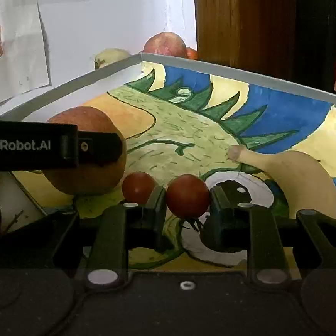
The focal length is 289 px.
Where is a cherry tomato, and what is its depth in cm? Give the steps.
Location: (187, 195)
Endpoints: (184, 174), (190, 219)
Size in pixels = √((190 - 184)² + (219 - 174)²) = 45 px
Physical size ≈ 2.0 cm
Distance = focal length · physical size / size in pixels = 289 · 2.0 / 45 = 12.8 cm
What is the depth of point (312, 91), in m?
0.28
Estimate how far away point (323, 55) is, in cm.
53.6
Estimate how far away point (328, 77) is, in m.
0.55
